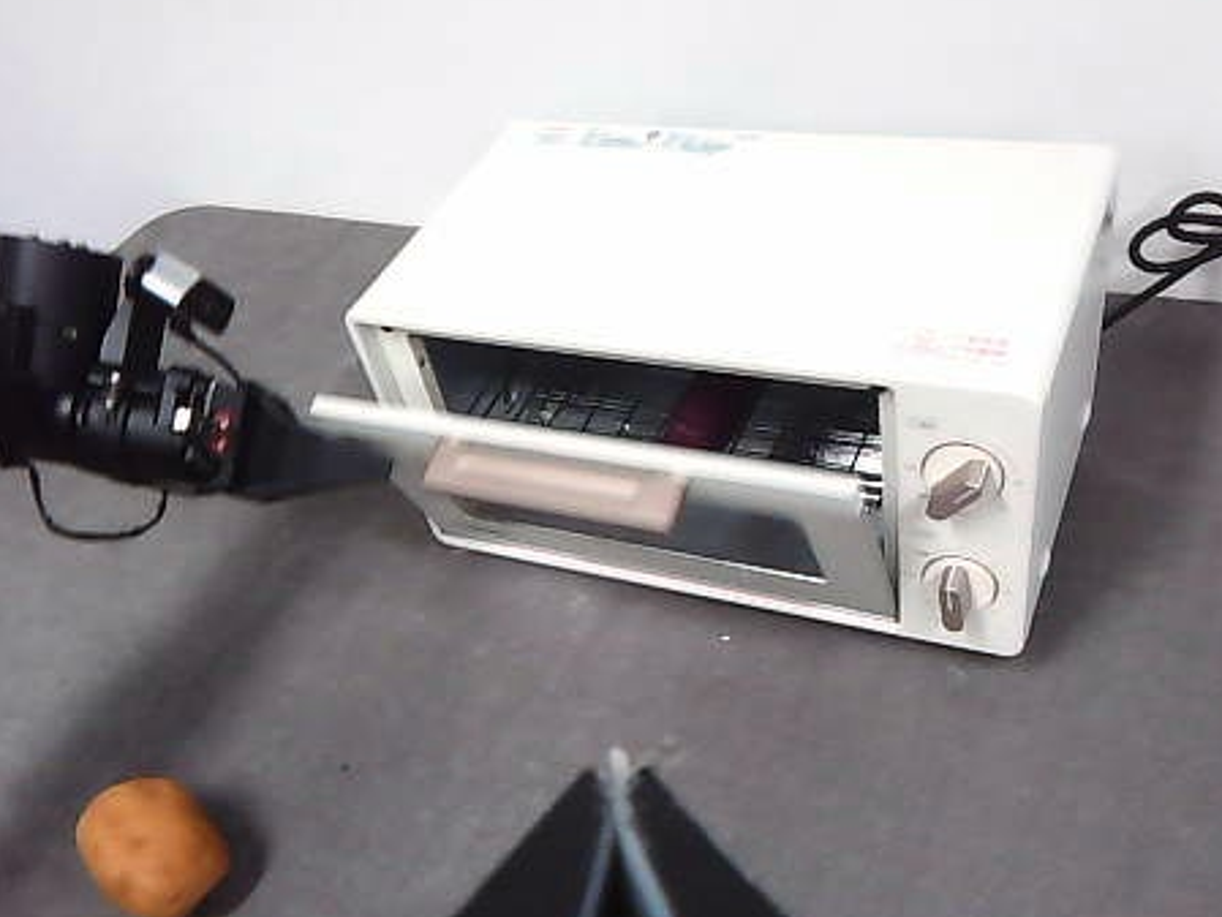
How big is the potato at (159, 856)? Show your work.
True span ≈ 7.9 cm
Edge pixels: (97, 794), (199, 896)
Span in the image = sqrt((199 - 97)^2 + (896 - 794)^2) = 144 px
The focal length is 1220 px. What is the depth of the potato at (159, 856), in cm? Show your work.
Distance = focal length * true span / span in the image = 1220 * 7.9 / 144 = 66.9 cm
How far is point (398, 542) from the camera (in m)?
0.823
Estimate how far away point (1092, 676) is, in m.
0.661
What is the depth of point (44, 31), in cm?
112.4
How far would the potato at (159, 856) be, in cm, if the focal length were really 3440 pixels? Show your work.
Distance = focal length * true span / span in the image = 3440 * 7.9 / 144 = 188.7 cm
